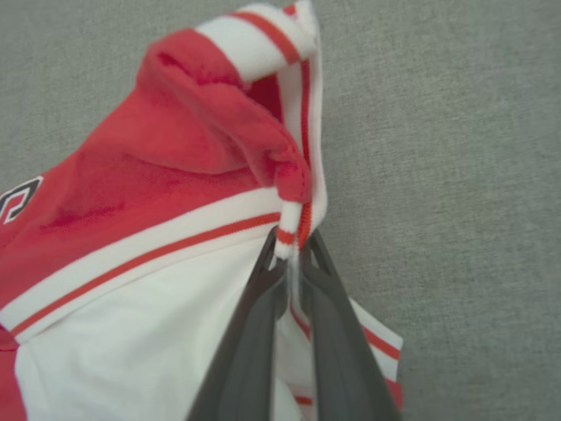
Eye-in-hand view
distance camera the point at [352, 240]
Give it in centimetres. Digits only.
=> 12.0
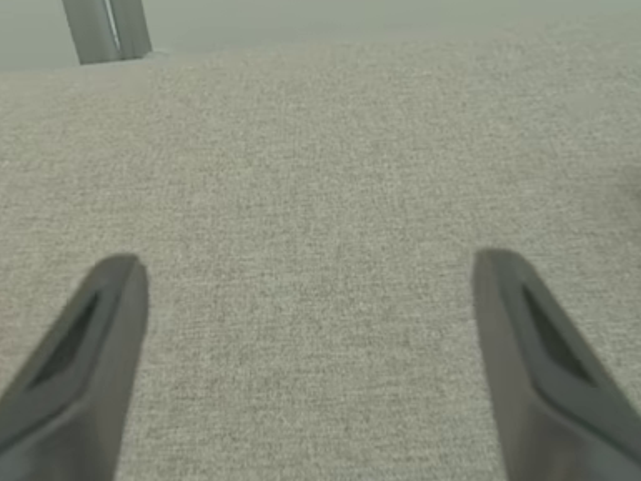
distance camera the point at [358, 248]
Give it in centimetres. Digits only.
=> 28.6
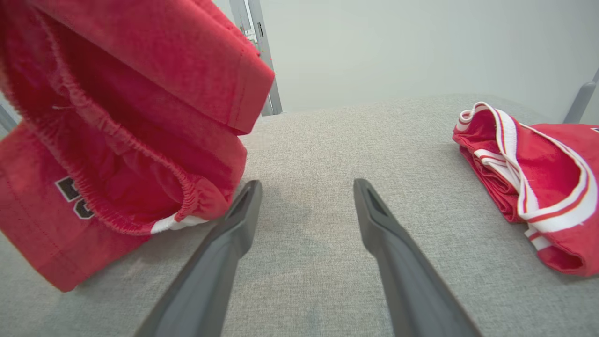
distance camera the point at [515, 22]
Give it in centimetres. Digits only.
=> 57.6
